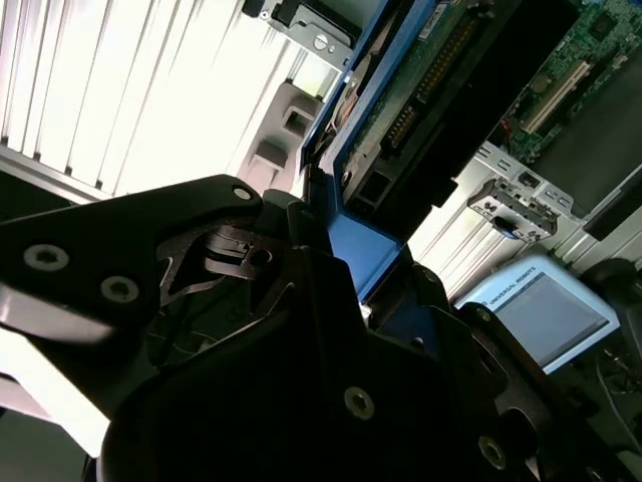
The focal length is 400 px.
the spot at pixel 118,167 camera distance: 50.4 cm
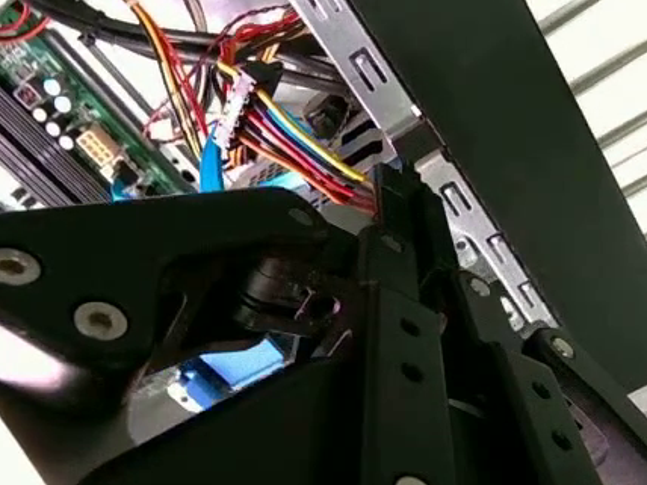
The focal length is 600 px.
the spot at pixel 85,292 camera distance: 7.5 cm
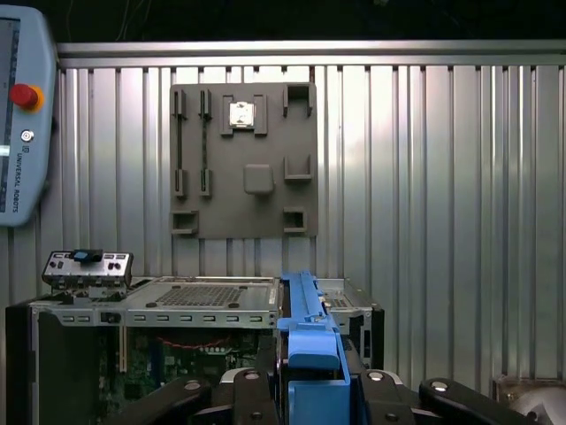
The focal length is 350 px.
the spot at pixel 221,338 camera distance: 34.0 cm
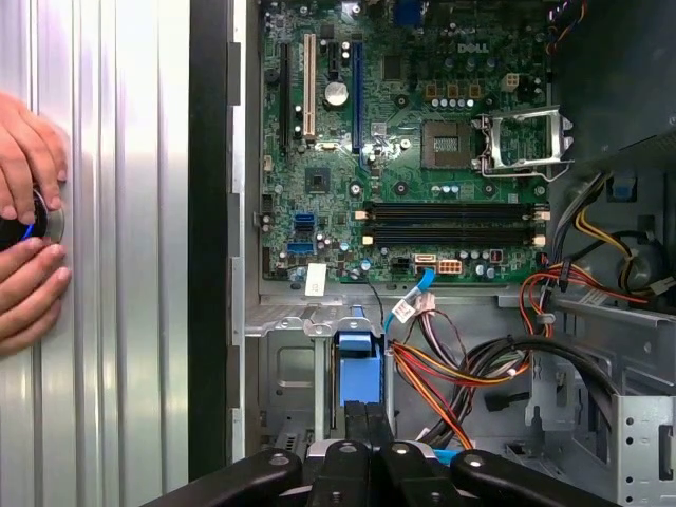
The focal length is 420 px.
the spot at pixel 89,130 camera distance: 37.9 cm
